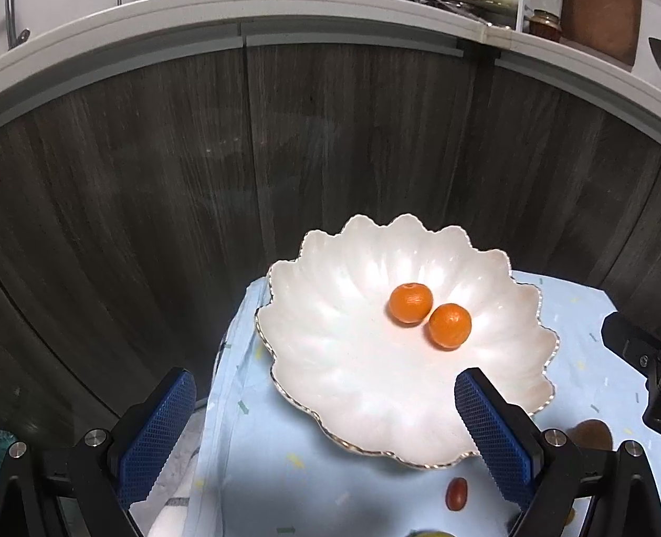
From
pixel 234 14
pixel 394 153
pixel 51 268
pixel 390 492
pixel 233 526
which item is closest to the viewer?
pixel 233 526

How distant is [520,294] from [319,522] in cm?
29.4

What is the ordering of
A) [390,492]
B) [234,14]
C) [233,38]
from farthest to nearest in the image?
[233,38] > [234,14] > [390,492]

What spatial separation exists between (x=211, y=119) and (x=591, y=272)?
0.630 metres

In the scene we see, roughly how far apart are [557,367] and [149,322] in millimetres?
573

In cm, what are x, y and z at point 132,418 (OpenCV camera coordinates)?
(-5.6, 4.2, 7.1)

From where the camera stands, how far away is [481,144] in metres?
0.555

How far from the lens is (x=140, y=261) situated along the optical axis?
1.251 feet

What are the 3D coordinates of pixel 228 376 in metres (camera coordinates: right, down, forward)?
(-0.096, 0.101, 0.281)

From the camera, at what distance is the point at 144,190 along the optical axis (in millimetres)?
332

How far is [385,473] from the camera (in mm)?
225

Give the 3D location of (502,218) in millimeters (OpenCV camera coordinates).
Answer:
(345, -102, 579)

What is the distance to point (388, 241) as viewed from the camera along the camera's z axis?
1.233 ft

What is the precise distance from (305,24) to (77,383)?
659mm

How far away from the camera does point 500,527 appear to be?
17.9 centimetres

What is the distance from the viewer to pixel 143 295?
413 millimetres

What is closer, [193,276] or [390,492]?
[390,492]

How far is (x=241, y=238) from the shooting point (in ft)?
1.502

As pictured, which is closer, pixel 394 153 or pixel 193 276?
pixel 193 276

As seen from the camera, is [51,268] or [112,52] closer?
[112,52]

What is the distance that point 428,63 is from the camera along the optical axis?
434mm

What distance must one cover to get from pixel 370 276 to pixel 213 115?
0.264 m

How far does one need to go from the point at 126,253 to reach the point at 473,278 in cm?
43.6
